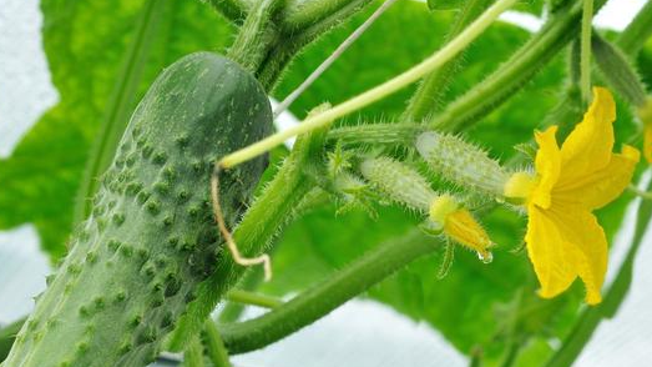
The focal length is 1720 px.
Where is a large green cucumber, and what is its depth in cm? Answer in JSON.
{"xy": [130, 259], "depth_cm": 36.0}
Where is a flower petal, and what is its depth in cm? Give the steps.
Location: (589, 146)
Edge pixels: (569, 197), (608, 91)
Size in pixels = sqrt((608 - 569)^2 + (197 - 91)^2) = 113 px
True size ≈ 2.4 cm
Depth = focal length * true size / size in pixels = 1720 * 2.4 / 113 = 36.5 cm
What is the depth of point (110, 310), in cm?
35.5
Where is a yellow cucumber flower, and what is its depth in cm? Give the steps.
Location: (574, 200)
Edge pixels: (551, 297), (596, 88)
Size in pixels = sqrt((596 - 551)^2 + (297 - 88)^2) = 214 px
True size ≈ 4.5 cm
Depth = focal length * true size / size in pixels = 1720 * 4.5 / 214 = 36.2 cm
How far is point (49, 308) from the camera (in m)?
0.36
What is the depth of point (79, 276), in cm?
36.0
